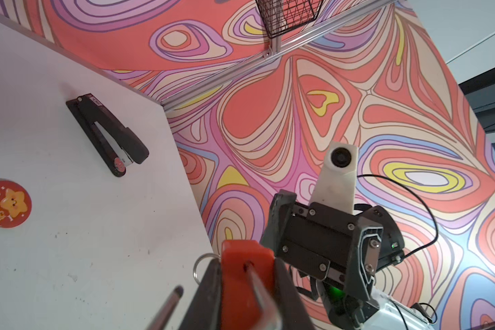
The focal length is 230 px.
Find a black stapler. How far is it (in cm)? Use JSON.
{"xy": [117, 146], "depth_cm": 45.5}
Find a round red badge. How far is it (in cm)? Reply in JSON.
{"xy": [6, 204], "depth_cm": 24.6}
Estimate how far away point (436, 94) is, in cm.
75.0
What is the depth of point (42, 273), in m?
0.26
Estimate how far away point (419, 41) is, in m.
0.78
